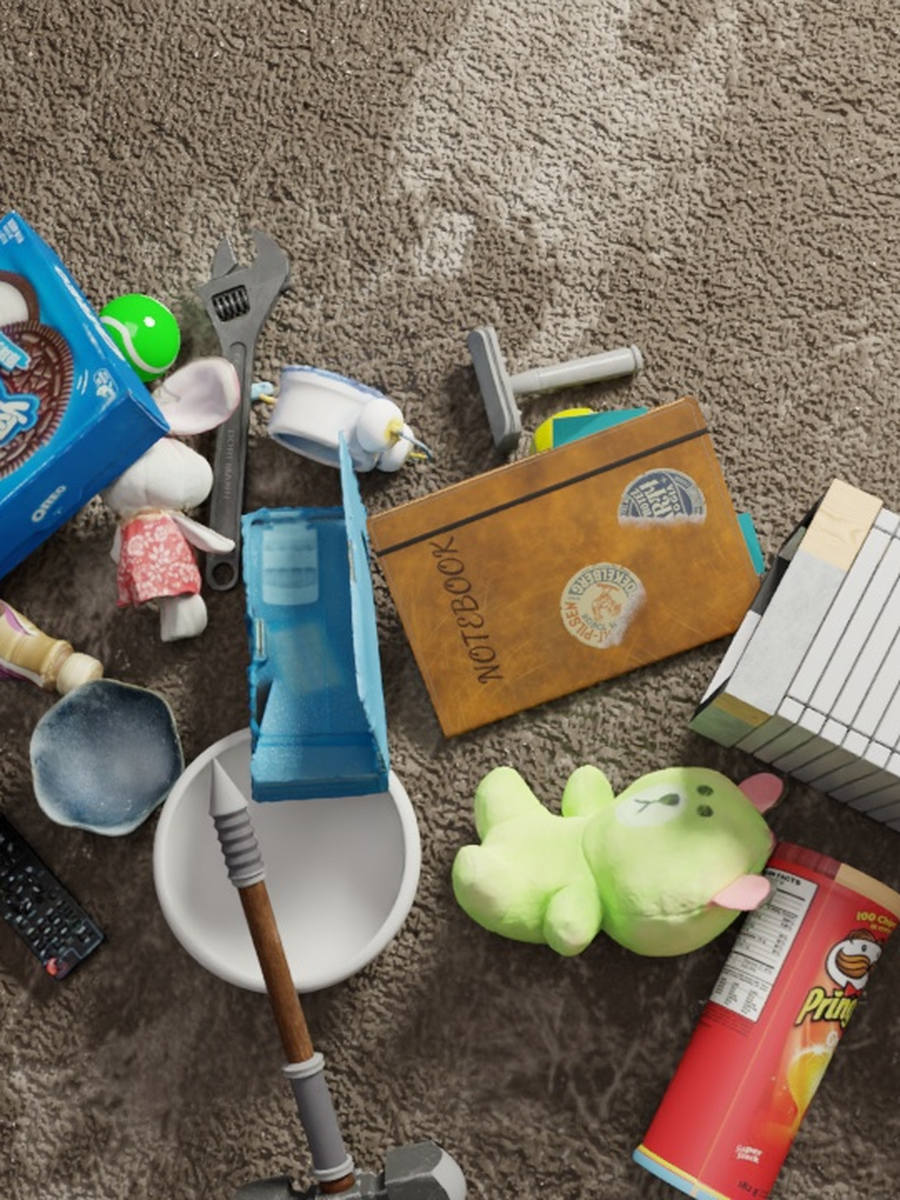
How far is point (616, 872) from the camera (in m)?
0.909
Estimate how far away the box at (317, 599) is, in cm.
99.6
